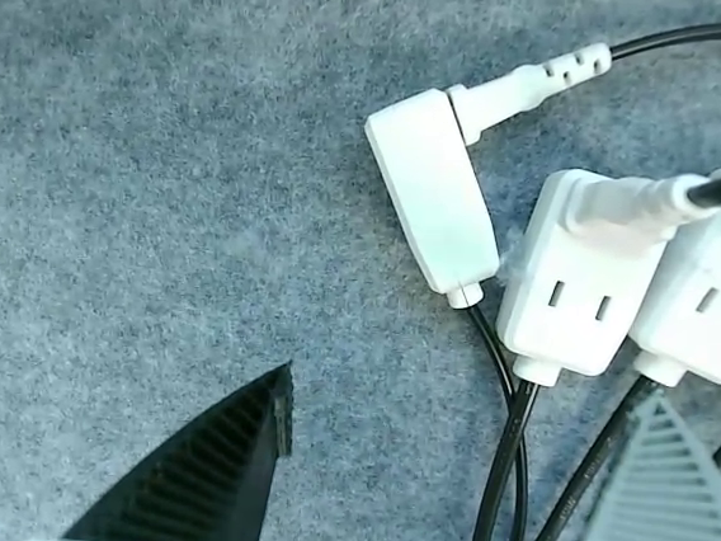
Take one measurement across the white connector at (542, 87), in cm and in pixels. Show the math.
Actual size ≈ 4.3 cm
Endpoints: (457, 117), (610, 64)
Size in the image = √((610 - 457)² + (117 - 64)²) = 162 px
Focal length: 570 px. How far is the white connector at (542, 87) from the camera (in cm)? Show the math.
Depth = focal length × actual size / size in the image = 570 × 4.3 / 162 = 15.1 cm
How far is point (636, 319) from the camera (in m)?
0.158
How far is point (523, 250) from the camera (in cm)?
16.2
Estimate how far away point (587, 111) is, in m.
0.167
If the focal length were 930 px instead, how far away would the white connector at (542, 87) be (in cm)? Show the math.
Depth = focal length × actual size / size in the image = 930 × 4.3 / 162 = 24.7 cm
